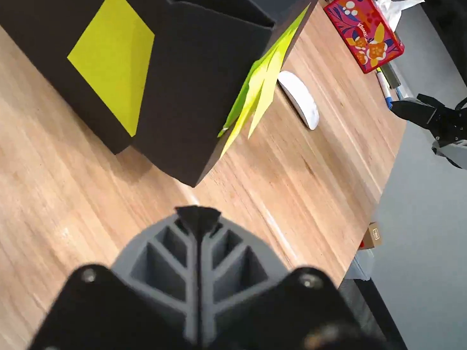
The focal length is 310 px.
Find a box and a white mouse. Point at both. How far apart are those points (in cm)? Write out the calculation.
Box: at (353, 13), depth ≈ 81.4 cm
White mouse: at (291, 83), depth ≈ 52.5 cm
Gap in the image plane ≈ 36.0 cm
Depth gap = 81.4 − 52.5 = 28.9 cm
Distance = √(gap in the image plane² + depth gap²) = √(36.0² + 28.9²) = 46.2 cm
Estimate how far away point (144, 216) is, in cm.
27.7
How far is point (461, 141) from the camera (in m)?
0.289
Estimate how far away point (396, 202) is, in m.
1.401
